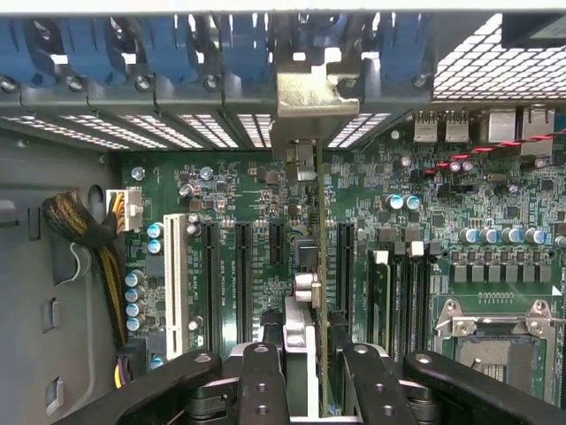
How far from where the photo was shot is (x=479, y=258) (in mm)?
213

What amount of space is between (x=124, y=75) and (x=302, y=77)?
50 millimetres

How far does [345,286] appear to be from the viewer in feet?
0.689

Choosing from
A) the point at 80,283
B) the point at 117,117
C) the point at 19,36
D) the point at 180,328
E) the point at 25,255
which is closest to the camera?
the point at 19,36

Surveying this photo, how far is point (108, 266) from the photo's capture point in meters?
0.196

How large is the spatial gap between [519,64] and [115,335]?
246mm

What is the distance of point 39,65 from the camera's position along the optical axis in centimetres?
9.2

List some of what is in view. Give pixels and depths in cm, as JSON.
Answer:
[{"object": "open processor socket", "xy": [491, 346], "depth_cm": 21.4}, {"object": "green motherboard", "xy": [240, 189], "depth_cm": 21.2}, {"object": "gpu", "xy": [302, 293], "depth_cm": 13.4}]

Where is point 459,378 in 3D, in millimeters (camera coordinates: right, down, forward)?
(46, 42, 89)

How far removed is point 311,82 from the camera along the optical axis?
0.099 m

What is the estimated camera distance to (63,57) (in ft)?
0.318

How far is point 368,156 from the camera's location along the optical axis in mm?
210

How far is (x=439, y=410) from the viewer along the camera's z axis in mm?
93

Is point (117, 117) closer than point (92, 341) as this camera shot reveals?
Yes

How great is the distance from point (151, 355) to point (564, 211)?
0.270m

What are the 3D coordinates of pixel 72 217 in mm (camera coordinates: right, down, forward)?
(-88, 0, 145)

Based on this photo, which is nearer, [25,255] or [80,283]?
[25,255]

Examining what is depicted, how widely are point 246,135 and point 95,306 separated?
13.0 centimetres
